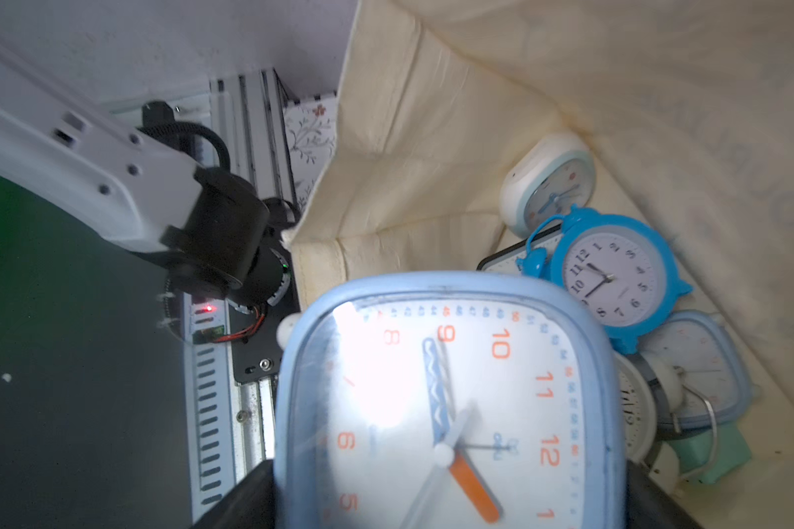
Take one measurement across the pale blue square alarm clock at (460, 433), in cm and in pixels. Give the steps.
True size ≈ 8.6 cm
Opposite edges: (276, 433), (622, 433)
Apparent size = 622 − 276 = 346 px
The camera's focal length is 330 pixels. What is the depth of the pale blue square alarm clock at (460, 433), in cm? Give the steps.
Distance = focal length × true size / apparent size = 330 × 8.6 / 346 = 8.2 cm
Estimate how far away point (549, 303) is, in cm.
8.4
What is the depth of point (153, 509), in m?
0.317
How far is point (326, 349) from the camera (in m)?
0.091
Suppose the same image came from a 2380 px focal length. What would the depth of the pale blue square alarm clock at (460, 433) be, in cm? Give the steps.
Distance = focal length × true size / apparent size = 2380 × 8.6 / 346 = 59.2 cm
